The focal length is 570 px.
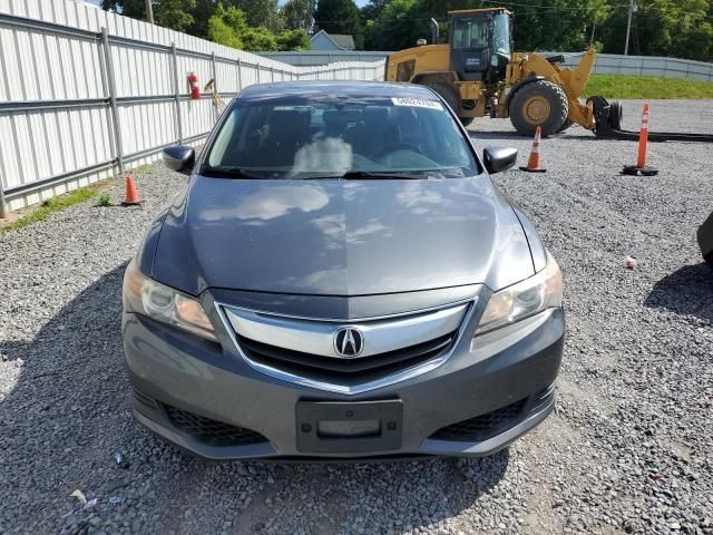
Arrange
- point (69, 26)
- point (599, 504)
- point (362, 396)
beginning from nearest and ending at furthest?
point (362, 396)
point (599, 504)
point (69, 26)

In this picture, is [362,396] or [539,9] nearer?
[362,396]

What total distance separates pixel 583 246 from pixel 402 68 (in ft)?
42.6

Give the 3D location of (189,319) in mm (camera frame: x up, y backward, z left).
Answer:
(-188, -2092, 606)

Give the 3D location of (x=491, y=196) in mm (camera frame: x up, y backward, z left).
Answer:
(357, -2902, -683)

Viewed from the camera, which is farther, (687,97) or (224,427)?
(687,97)

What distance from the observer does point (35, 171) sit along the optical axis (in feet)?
22.8

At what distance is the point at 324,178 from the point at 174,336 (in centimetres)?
131

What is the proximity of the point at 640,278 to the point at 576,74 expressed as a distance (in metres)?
11.9

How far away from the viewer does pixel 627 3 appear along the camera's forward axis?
222 ft

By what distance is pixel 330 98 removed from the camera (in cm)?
371

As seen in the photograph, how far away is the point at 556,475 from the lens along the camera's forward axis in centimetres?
244

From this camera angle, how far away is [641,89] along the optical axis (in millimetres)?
39281

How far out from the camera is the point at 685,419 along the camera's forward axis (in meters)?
2.85

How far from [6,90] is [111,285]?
3417mm

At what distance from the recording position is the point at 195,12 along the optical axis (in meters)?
61.4

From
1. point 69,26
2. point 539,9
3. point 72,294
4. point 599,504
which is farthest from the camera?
point 539,9

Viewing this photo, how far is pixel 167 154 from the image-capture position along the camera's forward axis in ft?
12.2

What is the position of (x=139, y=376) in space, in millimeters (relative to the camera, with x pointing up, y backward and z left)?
(-412, -2180, 821)

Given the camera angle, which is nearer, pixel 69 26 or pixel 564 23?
pixel 69 26

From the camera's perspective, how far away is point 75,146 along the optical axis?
783 cm

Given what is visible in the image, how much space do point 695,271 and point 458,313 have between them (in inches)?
156

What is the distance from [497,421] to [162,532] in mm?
1300
